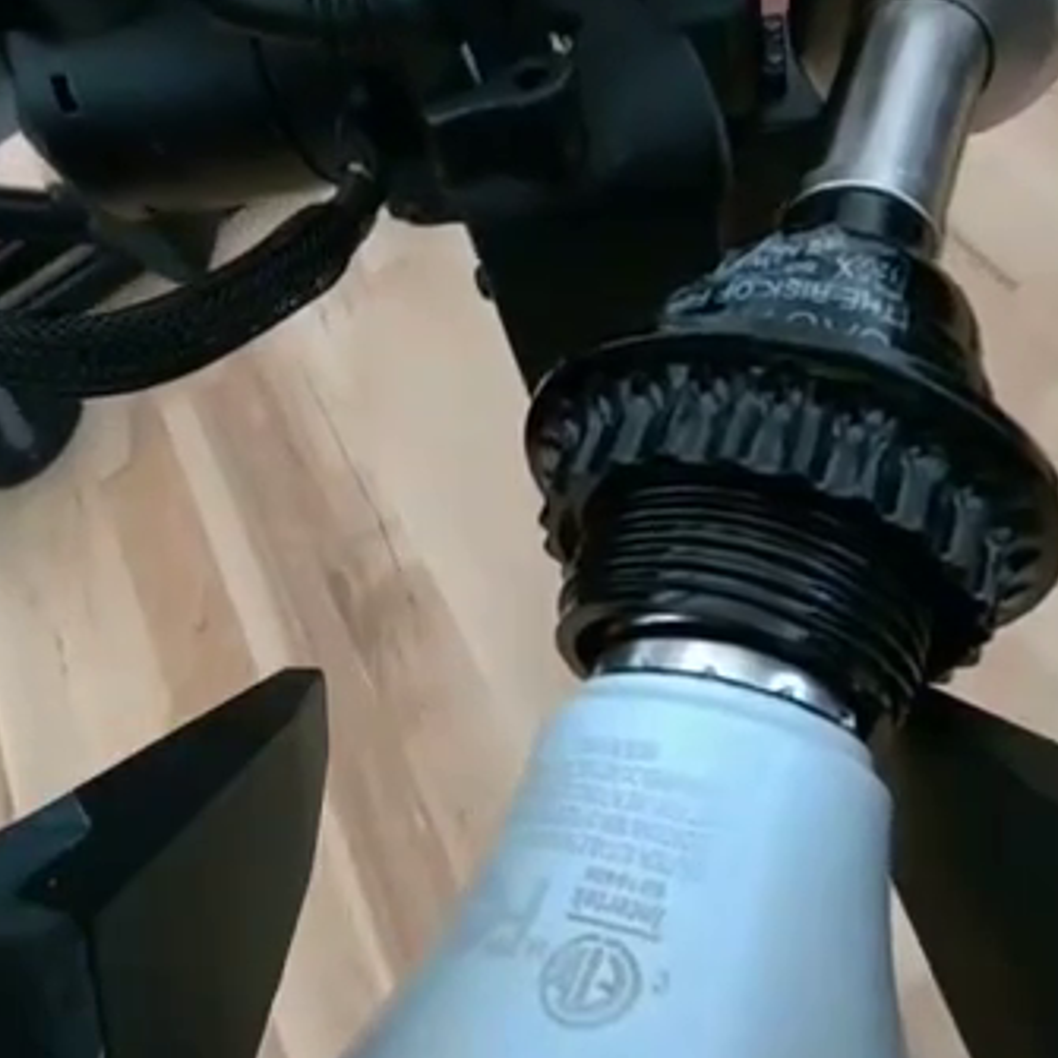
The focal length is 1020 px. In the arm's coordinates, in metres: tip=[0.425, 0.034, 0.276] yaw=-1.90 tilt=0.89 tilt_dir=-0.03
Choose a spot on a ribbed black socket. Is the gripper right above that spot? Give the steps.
Ribbed black socket: at (800, 494)
Going straight down, the gripper lands at: (602, 701)
Offset right in the picture ≈ 0.024 m
Offset up in the picture ≈ 0.010 m
Picture right, in the arm's axes = (cos(yaw), sin(yaw)) = (cos(-1.90), sin(-1.90)) = (-0.323, -0.946)
Picture up, in the arm's axes = (-sin(yaw), cos(yaw)) = (0.946, -0.323)
Move = offset right × picture right + offset up × picture up = 0.024 × (-0.323, -0.946) + 0.010 × (0.946, -0.323) = (0.002, -0.026) m
Goal = tip + move = (0.425, 0.034) + (0.002, -0.026) = (0.427, 0.008) m
Distance to move = √(0.002² + (-0.026)²) = 0.026 m
Lined up (within 0.02 m)? 0.026 ≥ 0.02, so no
